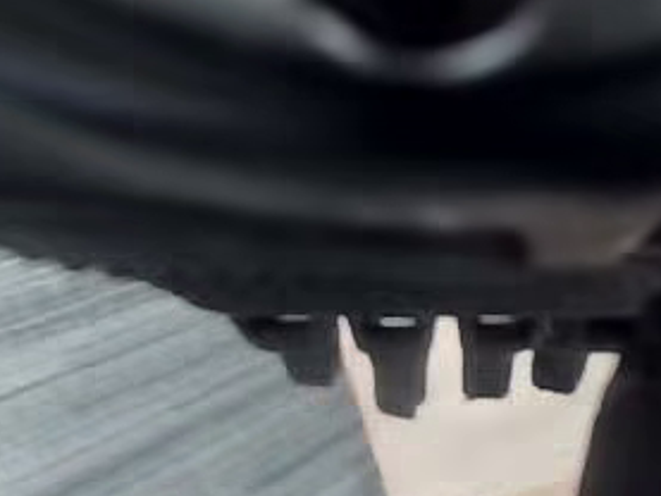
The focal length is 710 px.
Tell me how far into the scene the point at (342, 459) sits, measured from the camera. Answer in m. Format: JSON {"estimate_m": 0.661}
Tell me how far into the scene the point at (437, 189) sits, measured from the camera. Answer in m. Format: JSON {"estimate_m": 0.044}
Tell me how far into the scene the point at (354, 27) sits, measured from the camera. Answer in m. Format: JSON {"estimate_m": 0.041}
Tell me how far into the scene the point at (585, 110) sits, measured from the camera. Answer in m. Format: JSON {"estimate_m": 0.040}
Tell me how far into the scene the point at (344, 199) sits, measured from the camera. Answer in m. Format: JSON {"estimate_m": 0.046}
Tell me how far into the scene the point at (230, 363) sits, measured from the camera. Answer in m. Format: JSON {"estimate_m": 0.664}
